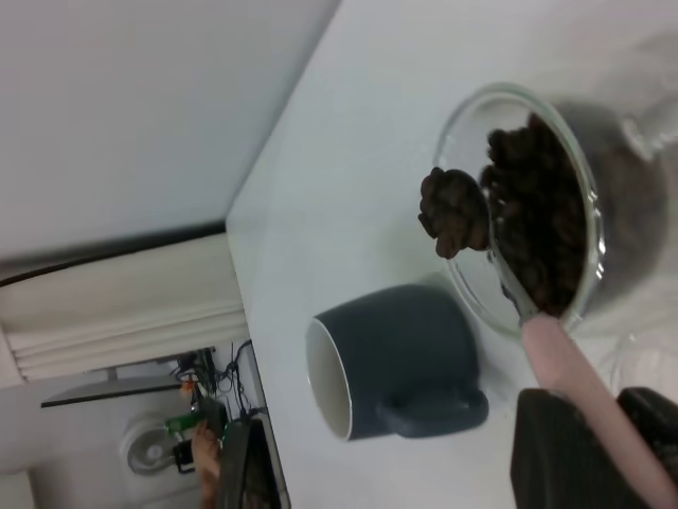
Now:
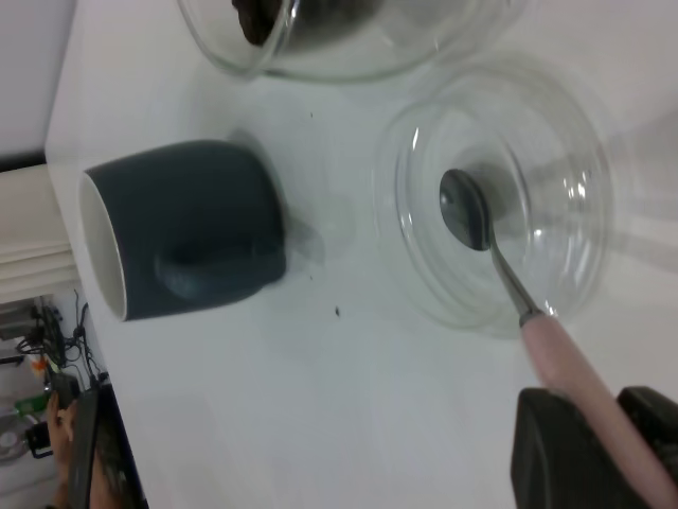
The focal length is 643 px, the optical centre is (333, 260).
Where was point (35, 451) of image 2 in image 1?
[180, 466]
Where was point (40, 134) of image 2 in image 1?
[223, 208]
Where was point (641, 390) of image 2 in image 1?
on the gripper
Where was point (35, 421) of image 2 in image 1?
[181, 438]
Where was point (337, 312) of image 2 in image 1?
hidden
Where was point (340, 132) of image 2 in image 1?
hidden
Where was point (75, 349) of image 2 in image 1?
[227, 381]
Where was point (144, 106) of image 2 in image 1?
[338, 222]
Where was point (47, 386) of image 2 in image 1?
[193, 406]
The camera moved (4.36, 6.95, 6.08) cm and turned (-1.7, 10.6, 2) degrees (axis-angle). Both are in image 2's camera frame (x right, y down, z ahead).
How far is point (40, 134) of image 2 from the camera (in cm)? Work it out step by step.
Match in image 1: (223, 208)
Lens distortion: small
With the camera's turn undone = (223, 208) rotated by (1.7, -10.6, -2) degrees = (92, 192)
Disparity in y = 192 - 134 = 58 px
Pixels from centre = 192 - 260 = -68 px
Depth = (focal length × move down - pixels from centre × move ahead) / disparity = (643 × 6.95 - (-68) × 6.08) / 58 = (4468.85 - (-413.44)) / 58 = 4882.29 / 58 = 84.2 cm
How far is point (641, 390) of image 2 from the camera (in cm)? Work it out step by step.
Match in image 1: it moves with the camera, so can't triangulate
Depth by eye ≈ 12.2 cm
